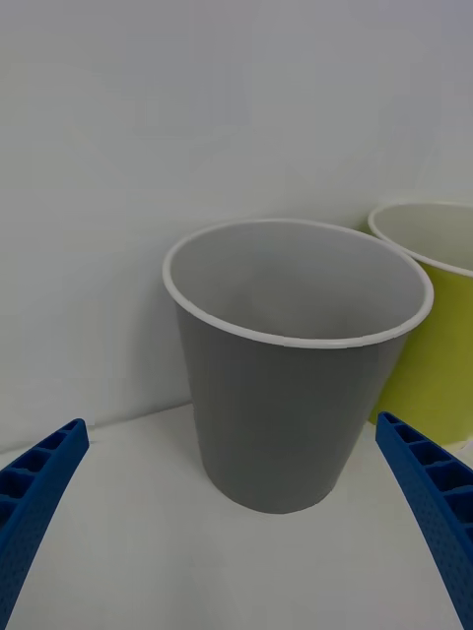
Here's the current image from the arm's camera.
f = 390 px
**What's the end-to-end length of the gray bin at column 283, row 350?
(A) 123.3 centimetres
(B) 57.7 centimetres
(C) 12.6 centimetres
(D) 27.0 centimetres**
D

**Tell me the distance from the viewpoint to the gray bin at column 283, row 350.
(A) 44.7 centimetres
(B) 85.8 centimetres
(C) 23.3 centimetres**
C

